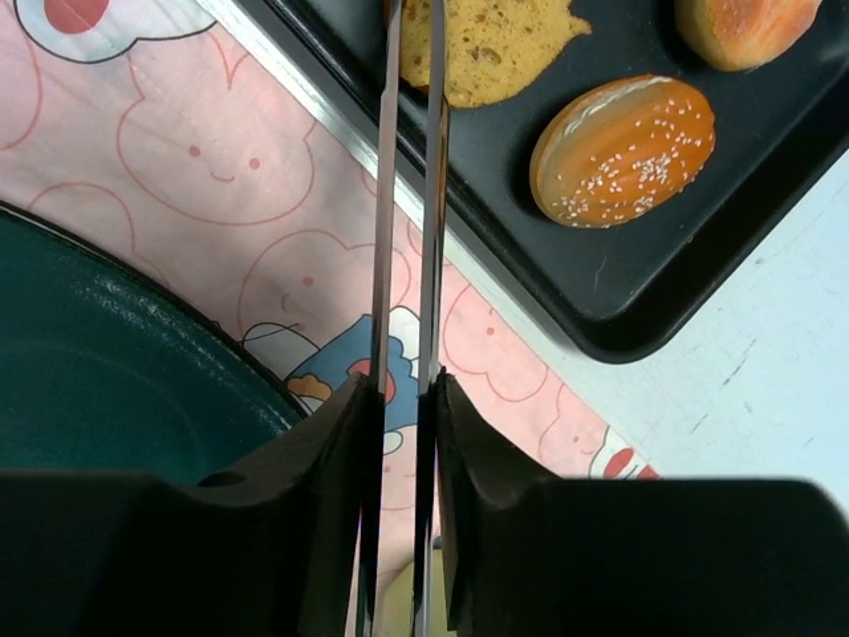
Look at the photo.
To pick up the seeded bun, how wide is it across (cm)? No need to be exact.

Approximately 5 centimetres

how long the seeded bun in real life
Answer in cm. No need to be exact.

Approximately 8 centimetres

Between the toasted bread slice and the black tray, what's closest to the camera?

The toasted bread slice

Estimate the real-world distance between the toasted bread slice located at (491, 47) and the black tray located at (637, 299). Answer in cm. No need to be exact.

Approximately 15 centimetres

